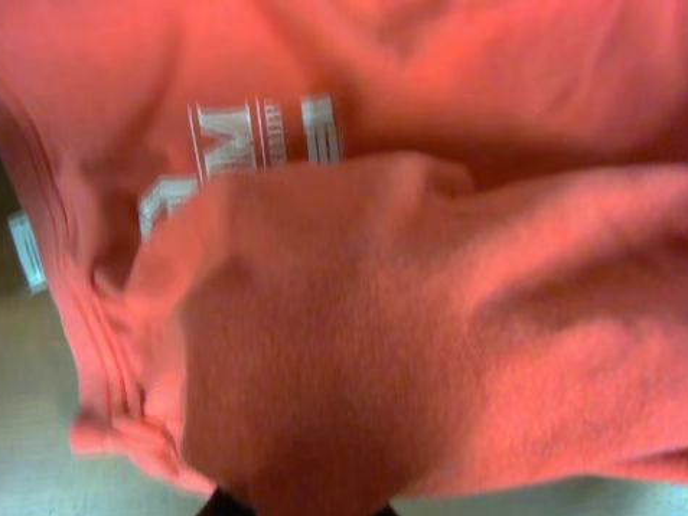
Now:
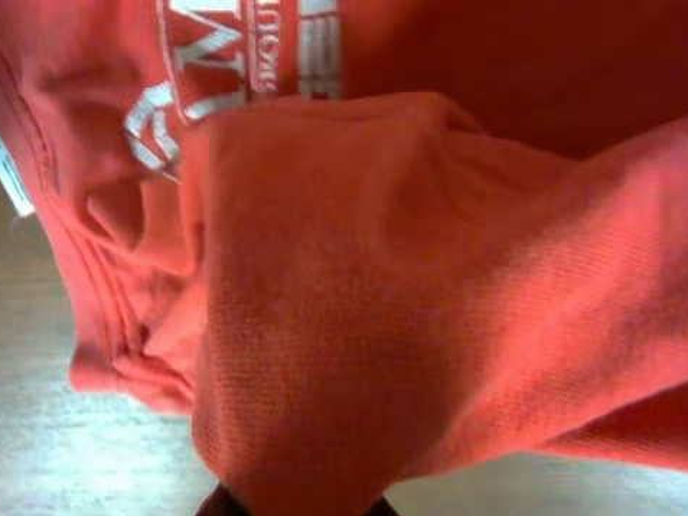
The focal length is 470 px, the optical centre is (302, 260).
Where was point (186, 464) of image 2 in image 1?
on the gripper
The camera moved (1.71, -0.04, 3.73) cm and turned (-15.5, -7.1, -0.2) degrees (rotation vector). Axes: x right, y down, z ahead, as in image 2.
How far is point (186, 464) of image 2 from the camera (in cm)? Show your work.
Same point in image 1: it moves with the camera, so can't triangulate
Estimated depth ~ 6.8 cm
